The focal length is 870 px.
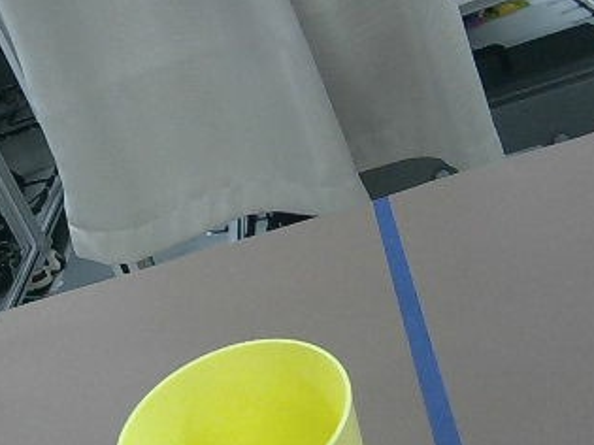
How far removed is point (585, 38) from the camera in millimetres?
1457

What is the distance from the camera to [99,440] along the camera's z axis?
17.21 inches

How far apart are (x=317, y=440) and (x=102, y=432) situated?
16.9cm

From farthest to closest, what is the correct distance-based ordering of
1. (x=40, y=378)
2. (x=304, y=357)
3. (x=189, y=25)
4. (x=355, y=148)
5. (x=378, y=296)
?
(x=355, y=148)
(x=189, y=25)
(x=40, y=378)
(x=378, y=296)
(x=304, y=357)

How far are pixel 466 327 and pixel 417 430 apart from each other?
0.224 ft

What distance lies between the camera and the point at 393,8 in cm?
102.9

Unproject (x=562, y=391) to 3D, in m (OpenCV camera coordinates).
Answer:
(0.108, 0.069, 0.367)

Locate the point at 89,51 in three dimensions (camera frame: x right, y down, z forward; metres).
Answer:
(-0.256, -0.211, 1.063)

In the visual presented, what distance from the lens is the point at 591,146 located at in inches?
20.82

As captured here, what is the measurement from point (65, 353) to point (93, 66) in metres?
0.63

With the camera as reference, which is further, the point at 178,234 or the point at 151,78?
the point at 178,234

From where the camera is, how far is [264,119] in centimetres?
109.7

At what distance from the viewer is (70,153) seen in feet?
3.60

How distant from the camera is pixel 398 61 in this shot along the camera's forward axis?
106.9cm

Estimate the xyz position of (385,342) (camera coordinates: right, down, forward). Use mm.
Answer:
(43, 58, 433)

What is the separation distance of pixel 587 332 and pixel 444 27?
67.2 cm

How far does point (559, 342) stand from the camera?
0.39m

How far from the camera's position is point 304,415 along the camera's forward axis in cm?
30.9

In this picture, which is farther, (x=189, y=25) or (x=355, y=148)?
(x=355, y=148)

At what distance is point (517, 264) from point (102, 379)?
230 mm

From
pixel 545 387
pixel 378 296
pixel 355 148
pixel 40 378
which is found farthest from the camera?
pixel 355 148

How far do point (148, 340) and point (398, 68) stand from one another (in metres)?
0.66

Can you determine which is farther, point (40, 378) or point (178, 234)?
point (178, 234)
